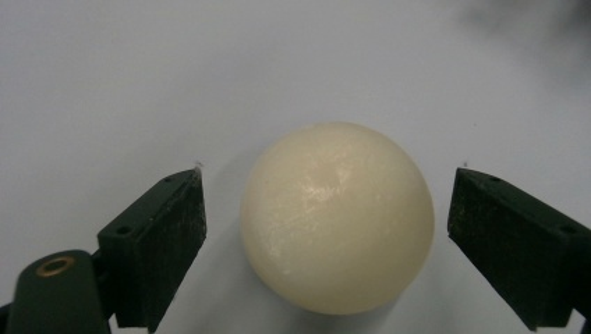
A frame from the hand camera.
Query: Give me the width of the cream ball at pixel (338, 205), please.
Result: 2.6 in
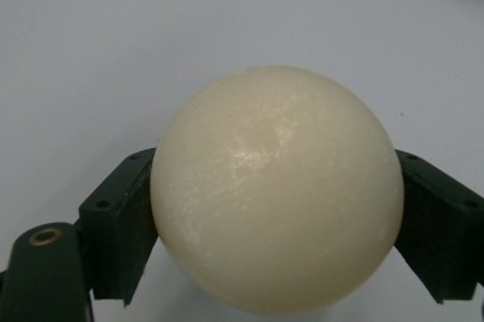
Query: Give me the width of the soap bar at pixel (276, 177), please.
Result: 2.2 in
